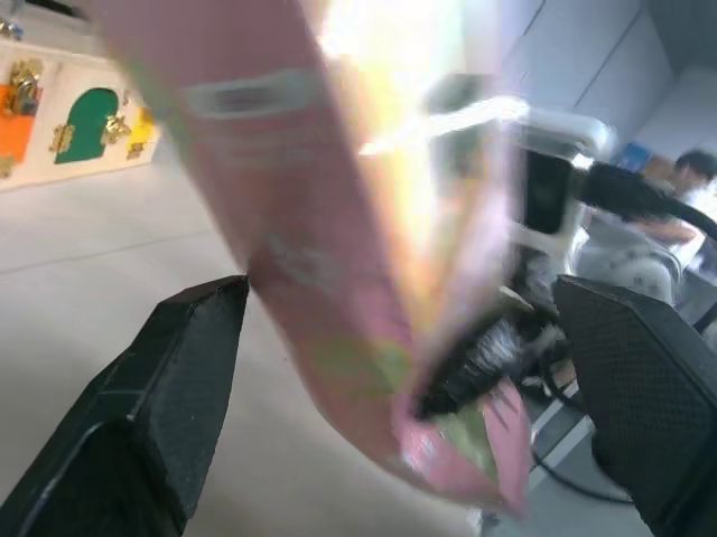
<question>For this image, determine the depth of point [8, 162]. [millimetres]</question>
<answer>352 millimetres</answer>
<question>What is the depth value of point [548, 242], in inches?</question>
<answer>7.6 inches</answer>
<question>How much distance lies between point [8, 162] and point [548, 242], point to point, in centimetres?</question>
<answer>40.6 centimetres</answer>
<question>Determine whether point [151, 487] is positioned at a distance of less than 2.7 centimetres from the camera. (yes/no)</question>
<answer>no</answer>
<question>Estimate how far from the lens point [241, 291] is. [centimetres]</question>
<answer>8.5 centimetres</answer>
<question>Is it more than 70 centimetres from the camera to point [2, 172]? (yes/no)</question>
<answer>no</answer>
